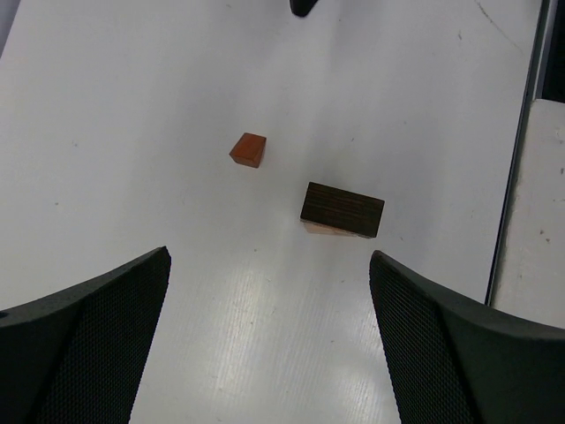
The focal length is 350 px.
Q1. Between the wedge near (248, 150) and the spot at (477, 342), which is nearer the lens?
A1. spot at (477, 342)

Q2. What's the z-distance of the spot at (250, 330) from the camera in millimeters? Leave out the unit.
A2. 419

Q3. Depth reading at the spot at (303, 360) in millimeters? Leave out the unit.
A3. 411

Q4. Between the wedge near (248, 150) and the spot at (563, 114), what's the distance in millimeters? Leave out the unit.
A4. 389

Q5. Less than 200 millimetres from the camera: is that where the spot at (509, 269) is?
A5. No.

Q6. For this image, determine the depth of the spot at (563, 114). I need it in millimeters. Leave out the unit.
A6. 420

Q7. Camera-to-spot at (193, 220) range in millimeters? Leave out the unit.
A7. 438

Q8. Work out how far the spot at (477, 342) is from the spot at (193, 220). I need it in millimeters. Leave out the unit.
A8. 401

